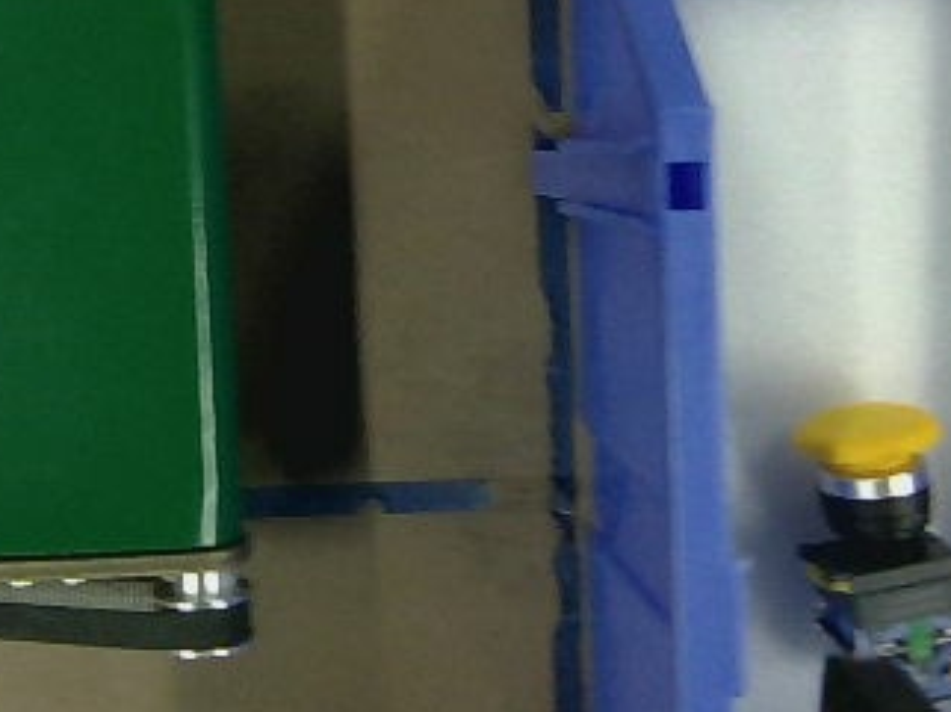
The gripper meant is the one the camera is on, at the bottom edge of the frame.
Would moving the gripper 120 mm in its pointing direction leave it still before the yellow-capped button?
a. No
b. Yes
b
